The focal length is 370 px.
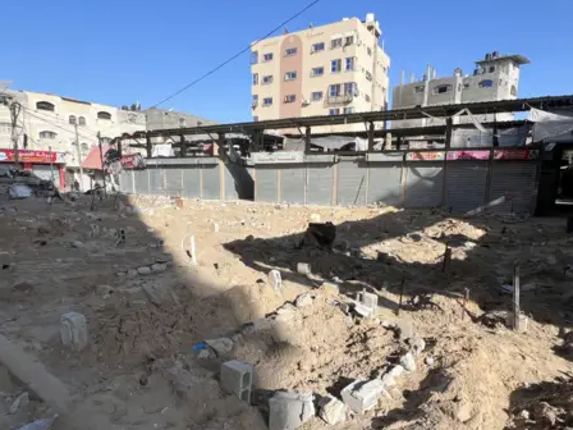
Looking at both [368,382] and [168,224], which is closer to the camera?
[368,382]

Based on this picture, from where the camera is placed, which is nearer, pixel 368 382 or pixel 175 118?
pixel 368 382

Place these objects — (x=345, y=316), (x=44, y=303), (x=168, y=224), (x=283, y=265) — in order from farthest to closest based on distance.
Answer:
(x=168, y=224) → (x=283, y=265) → (x=44, y=303) → (x=345, y=316)

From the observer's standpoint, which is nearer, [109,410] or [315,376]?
[109,410]

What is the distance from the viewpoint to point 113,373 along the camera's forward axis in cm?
345

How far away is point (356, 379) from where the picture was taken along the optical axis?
326cm

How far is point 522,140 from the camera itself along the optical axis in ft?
56.6

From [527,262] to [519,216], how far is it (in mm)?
9178

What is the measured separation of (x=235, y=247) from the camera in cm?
879

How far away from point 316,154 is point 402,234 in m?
10.9

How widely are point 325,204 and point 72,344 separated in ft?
60.2

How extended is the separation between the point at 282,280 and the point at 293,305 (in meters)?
1.17

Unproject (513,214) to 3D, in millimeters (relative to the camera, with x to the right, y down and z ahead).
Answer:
(9896, 5, 16257)

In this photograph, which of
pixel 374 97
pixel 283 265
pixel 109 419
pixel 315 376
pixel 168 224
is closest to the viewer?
pixel 109 419

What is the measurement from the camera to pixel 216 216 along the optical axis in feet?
54.3

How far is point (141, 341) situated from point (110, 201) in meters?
19.2

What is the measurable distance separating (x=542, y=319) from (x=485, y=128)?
16.7 meters

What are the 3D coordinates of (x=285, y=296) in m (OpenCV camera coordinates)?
(-0.01, 1.16, 5.21)

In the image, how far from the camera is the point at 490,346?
12.1 ft

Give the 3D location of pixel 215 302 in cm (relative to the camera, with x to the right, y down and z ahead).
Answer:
(-90, 112, 470)

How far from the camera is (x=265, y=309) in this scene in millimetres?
4787

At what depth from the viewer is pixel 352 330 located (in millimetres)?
4105

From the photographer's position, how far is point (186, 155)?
2893 cm
